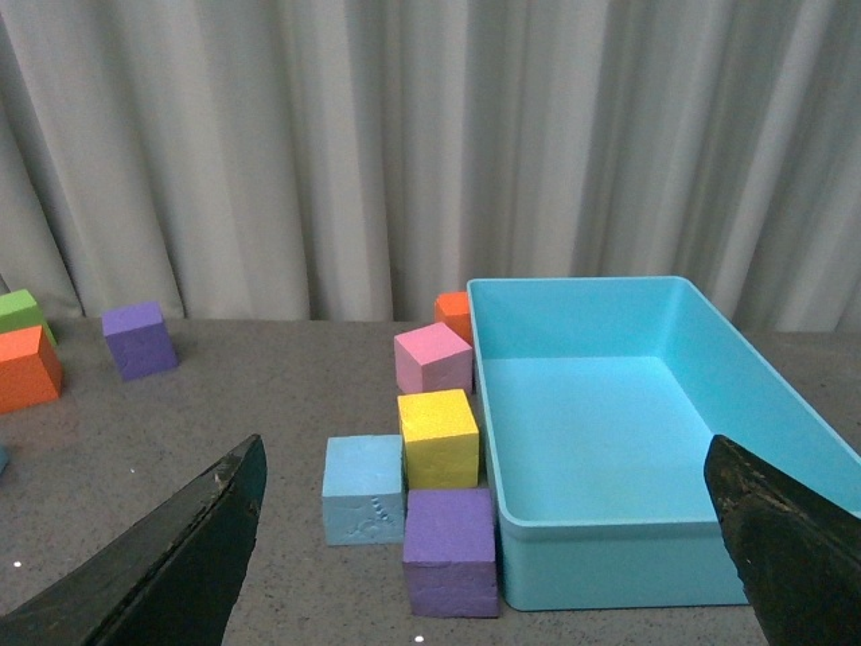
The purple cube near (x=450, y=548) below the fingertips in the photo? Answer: yes
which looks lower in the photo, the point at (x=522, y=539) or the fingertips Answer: the point at (x=522, y=539)
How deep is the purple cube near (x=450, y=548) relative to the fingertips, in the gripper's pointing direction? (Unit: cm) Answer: 14.9
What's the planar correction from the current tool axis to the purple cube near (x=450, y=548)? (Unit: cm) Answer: right: 0.3, down: 22.1
